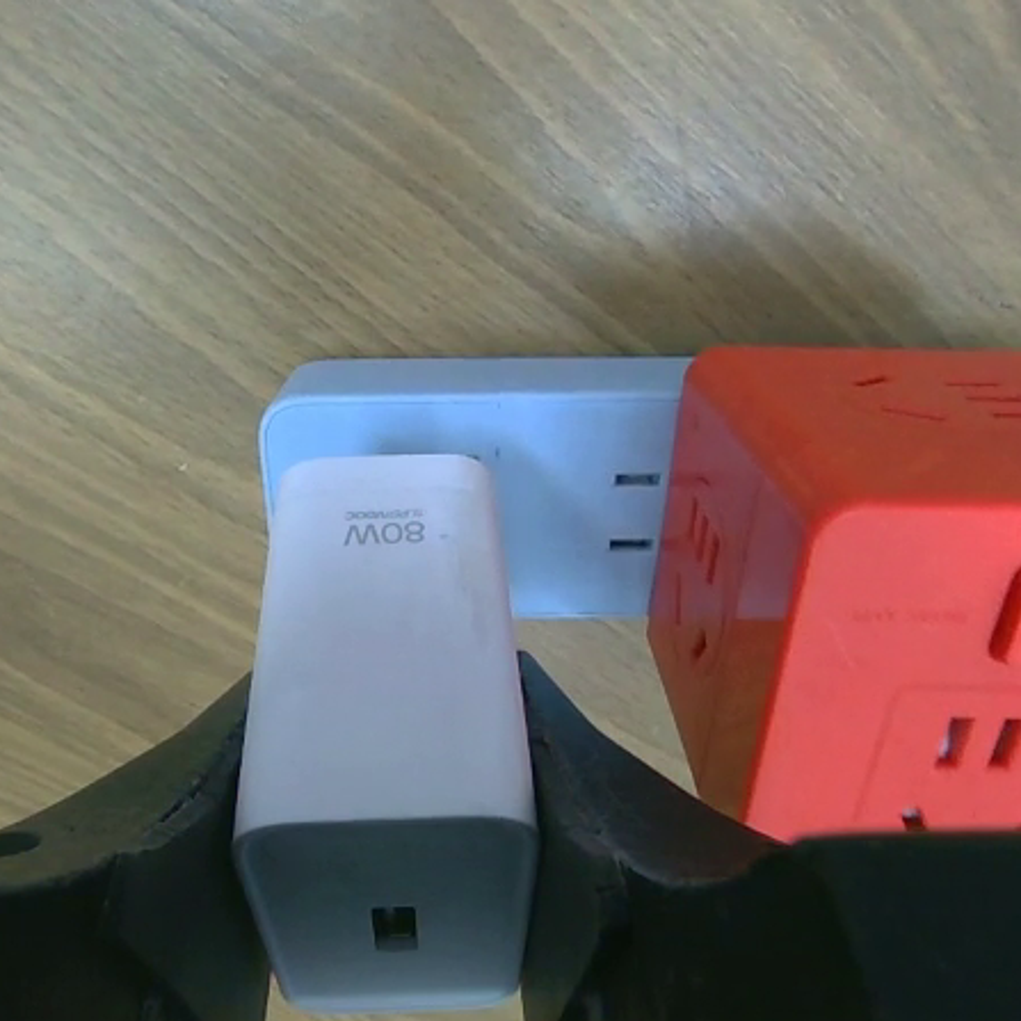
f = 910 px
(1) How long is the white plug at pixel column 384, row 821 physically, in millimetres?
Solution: It's about 72 mm long.
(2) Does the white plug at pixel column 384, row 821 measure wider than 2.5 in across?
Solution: No.
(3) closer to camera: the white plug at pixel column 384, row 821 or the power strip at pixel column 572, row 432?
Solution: The white plug.
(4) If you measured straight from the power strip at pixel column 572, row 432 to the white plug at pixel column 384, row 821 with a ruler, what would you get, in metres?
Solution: About 0.080 m, straight-line.
